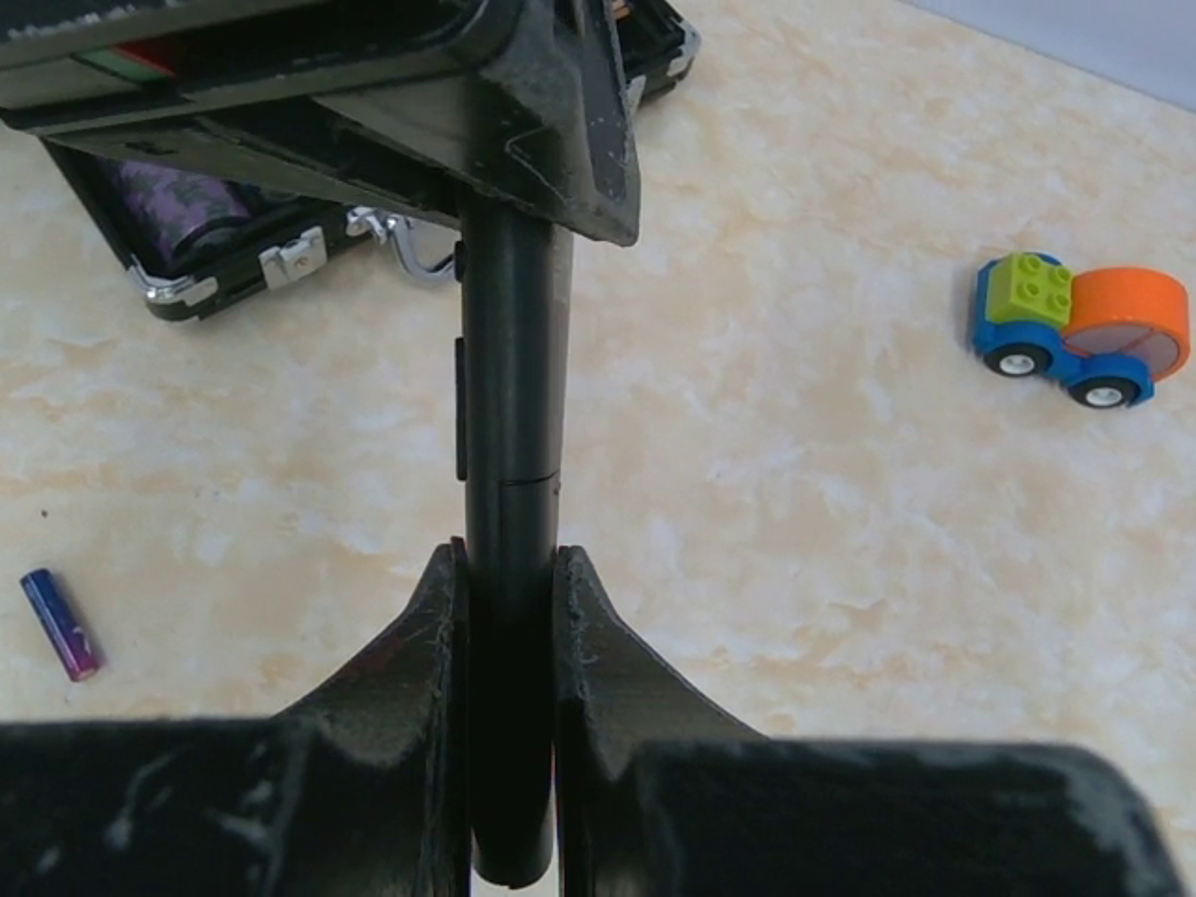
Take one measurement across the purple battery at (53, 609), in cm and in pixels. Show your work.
Physical span ≈ 4.3 cm
Edge pixels: (34, 572), (87, 675)
Span in the image = √((87 - 34)² + (675 - 572)²) = 116 px
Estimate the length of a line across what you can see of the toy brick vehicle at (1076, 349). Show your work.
Physical span ≈ 6.0 cm
Edge pixels: (1070, 393), (1088, 273)
Span in the image = √((1088 - 1070)² + (393 - 273)²) = 121 px
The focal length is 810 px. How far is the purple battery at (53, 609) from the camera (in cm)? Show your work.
Depth = focal length · physical span / span in the image = 810 · 4.3 / 116 = 30.0 cm
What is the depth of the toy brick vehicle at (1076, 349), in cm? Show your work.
Depth = focal length · physical span / span in the image = 810 · 6.0 / 121 = 40.2 cm
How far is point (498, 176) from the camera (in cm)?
9.0
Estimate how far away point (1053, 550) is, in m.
0.382
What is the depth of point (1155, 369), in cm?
39.4
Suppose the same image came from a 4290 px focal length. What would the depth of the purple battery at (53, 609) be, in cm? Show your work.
Depth = focal length · physical span / span in the image = 4290 · 4.3 / 116 = 159.0 cm
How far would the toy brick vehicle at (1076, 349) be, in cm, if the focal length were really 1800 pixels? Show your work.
Depth = focal length · physical span / span in the image = 1800 · 6.0 / 121 = 89.3 cm
